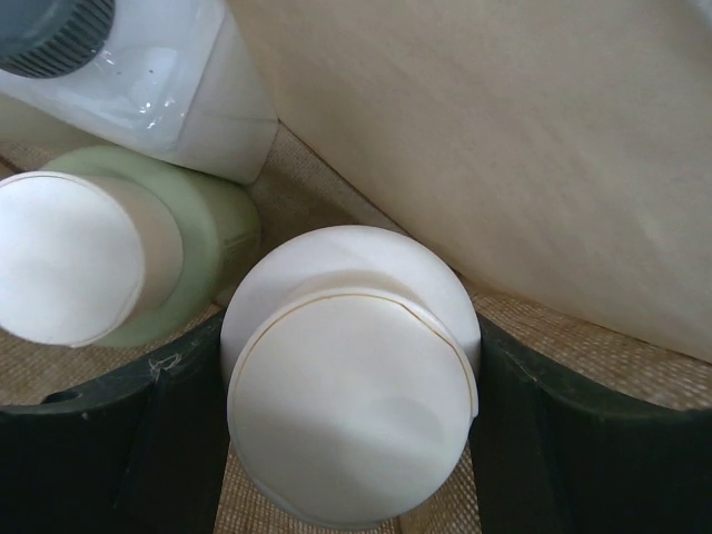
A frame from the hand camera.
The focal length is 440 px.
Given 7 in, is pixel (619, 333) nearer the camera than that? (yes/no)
Yes.

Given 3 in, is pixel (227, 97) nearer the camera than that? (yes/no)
No.

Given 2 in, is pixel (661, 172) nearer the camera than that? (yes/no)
No.

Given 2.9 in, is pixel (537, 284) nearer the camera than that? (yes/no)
No.

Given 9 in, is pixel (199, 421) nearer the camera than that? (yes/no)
Yes.

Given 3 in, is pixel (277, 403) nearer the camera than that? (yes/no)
No.

